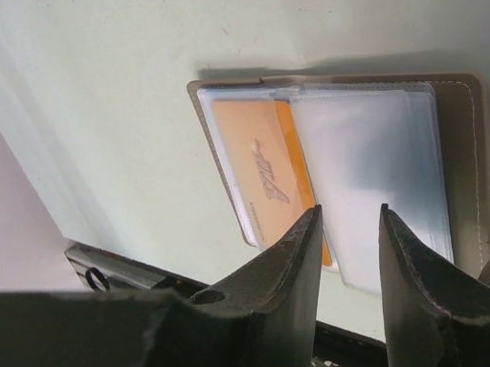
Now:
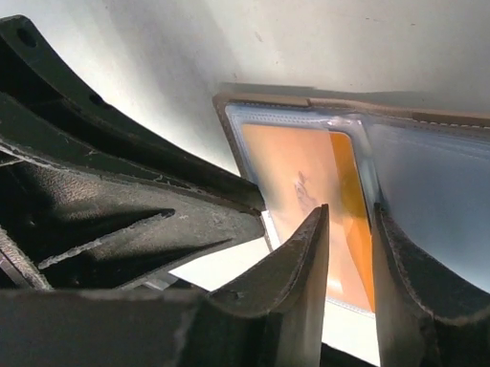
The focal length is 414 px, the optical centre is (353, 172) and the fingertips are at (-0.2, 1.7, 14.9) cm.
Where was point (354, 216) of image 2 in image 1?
[296, 171]
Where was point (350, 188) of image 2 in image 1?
[291, 146]
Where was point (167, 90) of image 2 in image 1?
[156, 82]
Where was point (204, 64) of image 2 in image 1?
[184, 57]
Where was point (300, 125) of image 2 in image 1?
[253, 98]
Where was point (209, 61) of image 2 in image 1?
[188, 55]
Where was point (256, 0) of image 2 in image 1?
[222, 1]
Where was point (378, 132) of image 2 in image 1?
[309, 97]
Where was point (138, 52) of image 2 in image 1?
[132, 52]
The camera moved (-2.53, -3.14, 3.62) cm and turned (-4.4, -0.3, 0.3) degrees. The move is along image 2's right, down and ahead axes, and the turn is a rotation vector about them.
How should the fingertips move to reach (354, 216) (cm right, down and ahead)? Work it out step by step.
Same point in image 1: (296, 171)
Lens distortion: small
Corrected for the turn = (296, 171) rotated by (4.4, 0.3, -0.3) degrees = (298, 139)
Disparity in y = 139 - 216 = -77 px
Pixels from centre = 139 - 172 = -33 px
Depth = (focal length · move down - pixels from centre · move ahead) / disparity = (414 · (-3.14) - (-33) · 3.62) / (-77) = (-1299.96 - (-119.46)) / (-77) = -1180.5 / (-77) = 15.3 cm
Right of the camera = (x - centre x) · depth / focal length = (354 - 353) · 15.3 / 414 = 0.0 cm
Down from the camera = (y - centre y) · depth / focal length = (216 - 172) · 15.3 / 414 = 1.6 cm
Offset = (right, down, depth) - fingertips = (0.0, 1.6, 15.3) - (-0.2, 1.7, 14.9) = (0.2, -0.1, 0.4) cm
Would closing now pinch that exact spot? yes
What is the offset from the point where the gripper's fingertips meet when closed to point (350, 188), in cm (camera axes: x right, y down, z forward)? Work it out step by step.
Same point in image 1: (291, 146)
Lens distortion: small
Corrected for the turn = (291, 146) rotated by (4.4, 0.3, -0.3) degrees = (293, 114)
Disparity in y = 114 - 188 = -74 px
Pixels from centre = 114 - 172 = -58 px
Depth = (focal length · move down - pixels from centre · move ahead) / disparity = (414 · (-3.14) - (-58) · 3.62) / (-74) = (-1299.96 - (-209.96)) / (-74) = -1090 / (-74) = 14.7 cm
Right of the camera = (x - centre x) · depth / focal length = (350 - 353) · 14.7 / 414 = -0.1 cm
Down from the camera = (y - centre y) · depth / focal length = (188 - 172) · 14.7 / 414 = 0.6 cm
Offset = (right, down, depth) - fingertips = (-0.1, 0.6, 14.7) - (-0.2, 1.7, 14.9) = (0.1, -1.1, -0.2) cm
Would closing now pinch that exact spot? maybe
